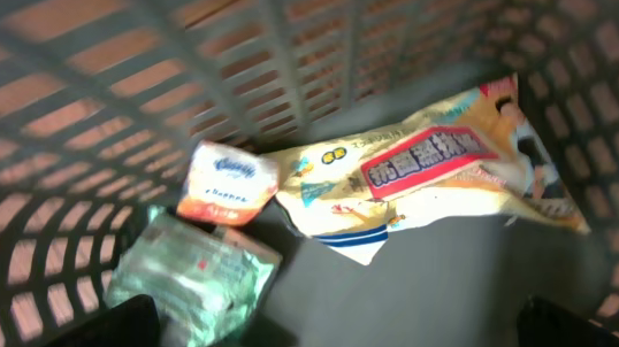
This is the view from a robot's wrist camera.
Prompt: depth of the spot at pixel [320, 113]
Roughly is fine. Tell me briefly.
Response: The spot at pixel [320, 113] has a depth from the camera of 11 in.

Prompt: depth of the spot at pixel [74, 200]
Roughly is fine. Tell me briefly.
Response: The spot at pixel [74, 200] has a depth from the camera of 9 in.

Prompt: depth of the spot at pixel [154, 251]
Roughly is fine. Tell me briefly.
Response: The spot at pixel [154, 251] has a depth from the camera of 10 in.

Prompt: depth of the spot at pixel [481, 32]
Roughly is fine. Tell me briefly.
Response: The spot at pixel [481, 32] has a depth from the camera of 10 in.

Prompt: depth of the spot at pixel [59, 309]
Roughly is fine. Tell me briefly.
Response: The spot at pixel [59, 309] has a depth from the camera of 9 in.

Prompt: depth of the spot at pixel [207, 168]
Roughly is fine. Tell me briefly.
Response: The spot at pixel [207, 168] has a depth from the camera of 9 in.

